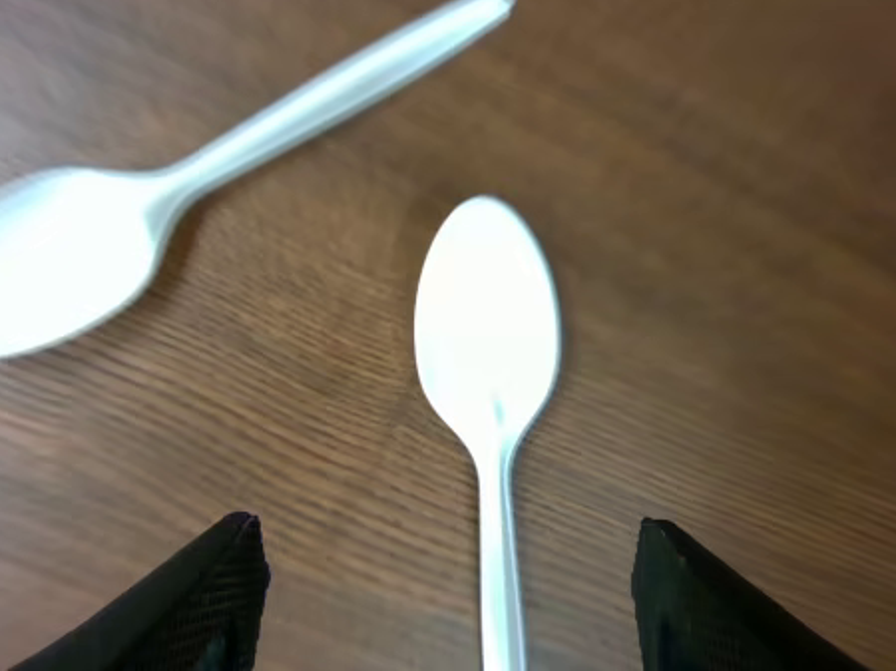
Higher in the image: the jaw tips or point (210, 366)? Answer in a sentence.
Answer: Point (210, 366) is higher in the image.
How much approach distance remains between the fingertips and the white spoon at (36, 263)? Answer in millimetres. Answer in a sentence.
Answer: Measured along the approach axis, the fingertips are short of the white spoon at (36, 263) by 71 millimetres.
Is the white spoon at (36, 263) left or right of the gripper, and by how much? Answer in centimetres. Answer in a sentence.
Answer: The left/right displacement of the white spoon at (36, 263) relative to the tool tip is 9.8 centimetres left.
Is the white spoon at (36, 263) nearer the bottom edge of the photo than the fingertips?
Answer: No.
